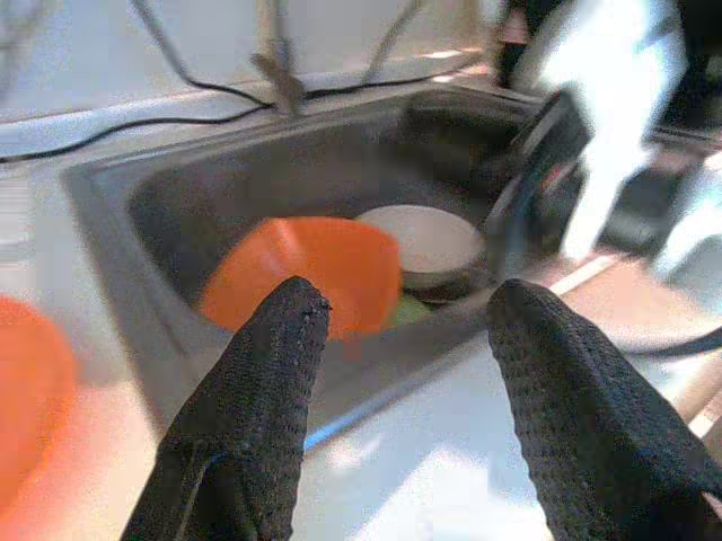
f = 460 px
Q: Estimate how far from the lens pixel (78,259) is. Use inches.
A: 12.4 inches
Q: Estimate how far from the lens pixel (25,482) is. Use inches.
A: 6.6 inches
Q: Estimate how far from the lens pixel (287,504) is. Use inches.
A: 2.8 inches
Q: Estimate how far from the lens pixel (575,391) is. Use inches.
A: 2.6 inches
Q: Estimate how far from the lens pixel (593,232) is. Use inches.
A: 7.5 inches
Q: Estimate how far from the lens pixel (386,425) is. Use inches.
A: 7.7 inches
